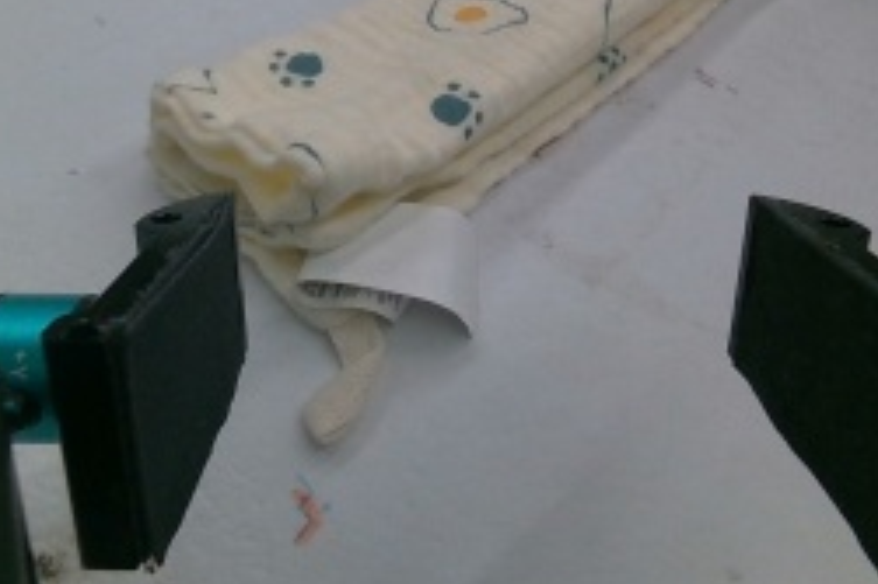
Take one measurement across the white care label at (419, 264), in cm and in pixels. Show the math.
True size ≈ 3.7 cm
Edge pixels: (332, 249), (477, 274)
Apparent size = √((477 - 332)² + (274 - 249)²) = 147 px
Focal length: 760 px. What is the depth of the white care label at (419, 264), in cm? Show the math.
Distance from the camera = focal length · true size / apparent size = 760 · 3.7 / 147 = 19.1 cm
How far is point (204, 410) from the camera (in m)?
0.09
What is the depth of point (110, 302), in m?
0.07
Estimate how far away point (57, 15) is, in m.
0.25
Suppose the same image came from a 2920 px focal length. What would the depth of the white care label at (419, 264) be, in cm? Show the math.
Distance from the camera = focal length · true size / apparent size = 2920 · 3.7 / 147 = 73.5 cm
